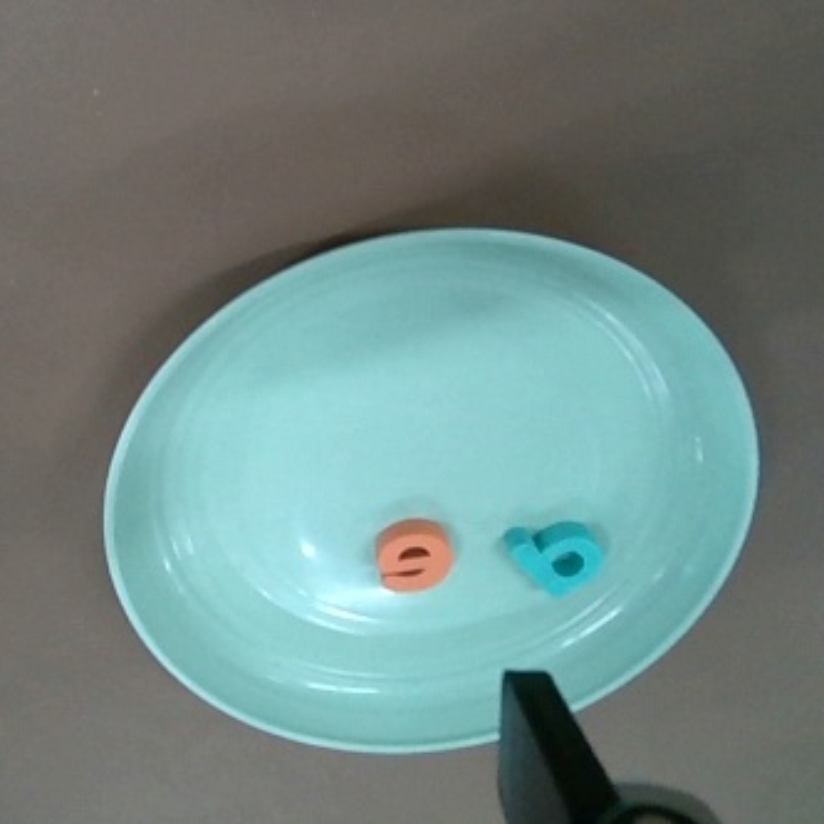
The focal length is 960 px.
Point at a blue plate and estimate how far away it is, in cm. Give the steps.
Position in the image: (481, 382)
Edge pixels: (125, 606), (735, 371)
Span in the image = sqrt((735 - 125)**2 + (606 - 371)**2) = 654 px
Actual span ~ 19.5 cm
Distance = focal length * actual span / span in the image = 960 * 19.5 / 654 = 28.6 cm
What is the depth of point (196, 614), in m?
0.319
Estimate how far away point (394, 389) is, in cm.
29.1
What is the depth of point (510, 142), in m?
0.260
